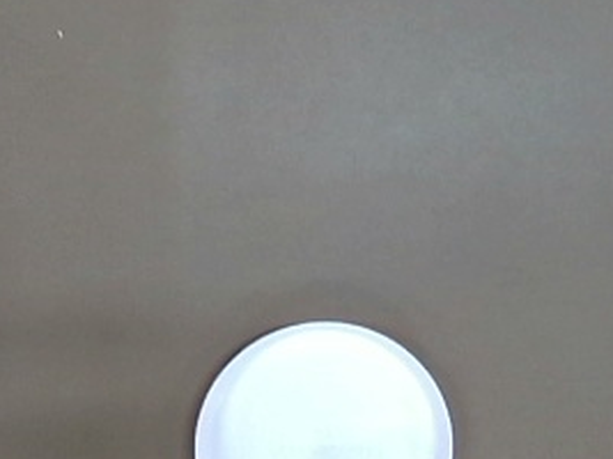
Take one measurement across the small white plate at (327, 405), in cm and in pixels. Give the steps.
True size ≈ 18.3 cm
Edge pixels: (196, 447), (451, 447)
Size in pixels = 451 - 196 = 255 px
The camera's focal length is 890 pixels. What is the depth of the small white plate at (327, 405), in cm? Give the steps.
Distance = focal length · true size / size in pixels = 890 · 18.3 / 255 = 63.9 cm
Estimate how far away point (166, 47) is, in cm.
62.5
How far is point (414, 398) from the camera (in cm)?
63.9
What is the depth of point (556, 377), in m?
0.64
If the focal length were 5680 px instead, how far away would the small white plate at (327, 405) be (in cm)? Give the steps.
Distance = focal length · true size / size in pixels = 5680 · 18.3 / 255 = 407.6 cm
